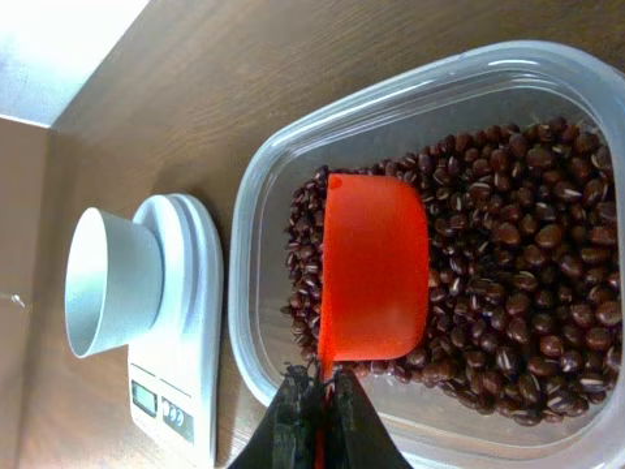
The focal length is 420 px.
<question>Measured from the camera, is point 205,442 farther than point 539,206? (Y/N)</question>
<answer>Y</answer>
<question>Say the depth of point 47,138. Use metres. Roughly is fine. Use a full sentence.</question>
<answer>Point 47,138 sits 1.06m from the camera.</answer>
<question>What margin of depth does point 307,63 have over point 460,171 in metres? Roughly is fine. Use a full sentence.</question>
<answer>The additional distance from the camera to point 307,63, beyond point 460,171, is 0.15m.</answer>
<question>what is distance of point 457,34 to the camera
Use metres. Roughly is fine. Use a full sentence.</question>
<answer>Point 457,34 lies at roughly 0.20m from the camera.</answer>
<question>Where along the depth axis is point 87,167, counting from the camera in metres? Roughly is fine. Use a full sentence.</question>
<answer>From the lens, point 87,167 is about 0.73m away.</answer>
